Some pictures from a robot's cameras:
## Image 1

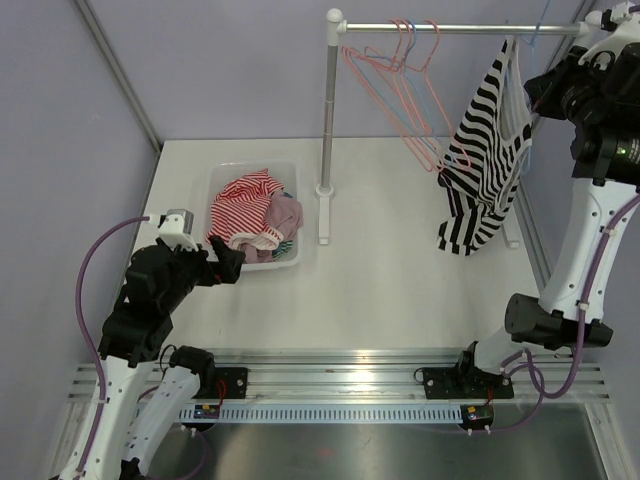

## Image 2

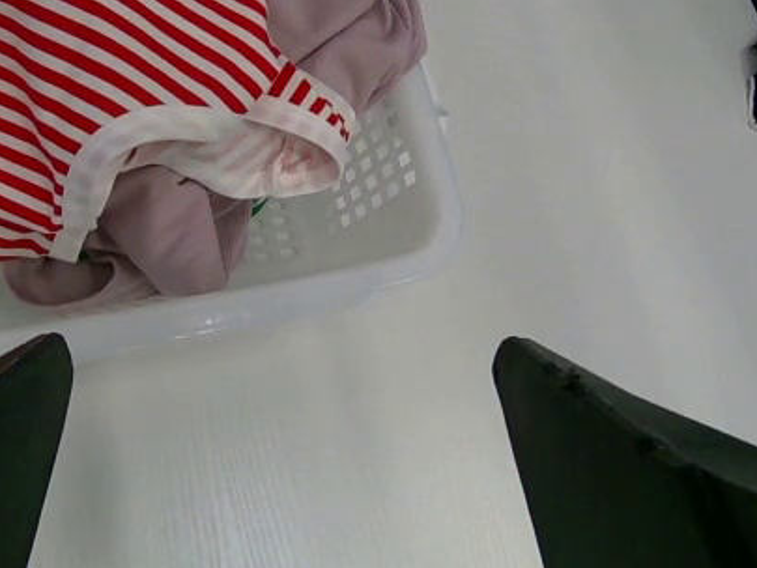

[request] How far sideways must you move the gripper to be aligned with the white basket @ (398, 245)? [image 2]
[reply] right: 49 millimetres
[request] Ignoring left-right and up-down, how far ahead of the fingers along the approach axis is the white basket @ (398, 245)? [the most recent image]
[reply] 149 millimetres
